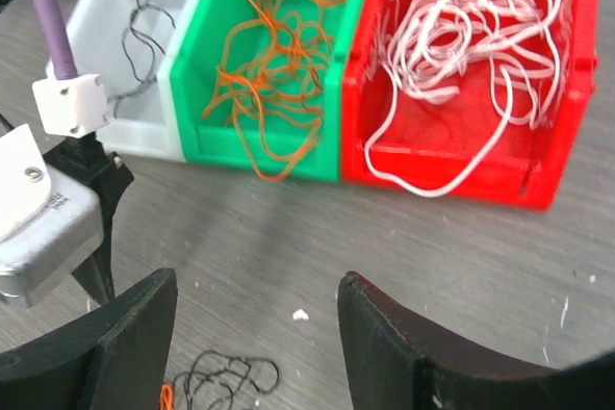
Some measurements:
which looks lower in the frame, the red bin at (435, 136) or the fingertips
the fingertips
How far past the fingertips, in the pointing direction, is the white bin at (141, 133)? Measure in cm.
19.4 centimeters
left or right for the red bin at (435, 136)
right
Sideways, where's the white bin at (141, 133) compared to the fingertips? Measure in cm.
left 9.0 centimeters
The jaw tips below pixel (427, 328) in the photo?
no
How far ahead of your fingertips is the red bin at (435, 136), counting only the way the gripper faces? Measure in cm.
15.8 centimeters
